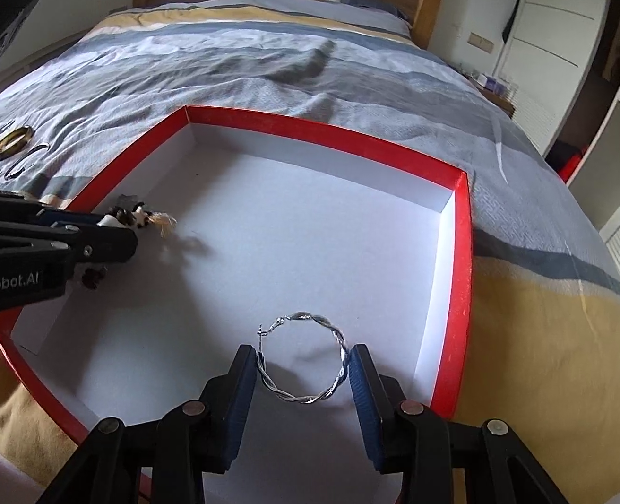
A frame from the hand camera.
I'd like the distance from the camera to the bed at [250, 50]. 43.8 centimeters.
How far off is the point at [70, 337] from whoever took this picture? 10.9 centimeters.
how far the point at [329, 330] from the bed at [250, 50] 52.8 centimeters.
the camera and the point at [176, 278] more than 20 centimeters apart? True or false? False.
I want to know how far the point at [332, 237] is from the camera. 16.4 centimeters.
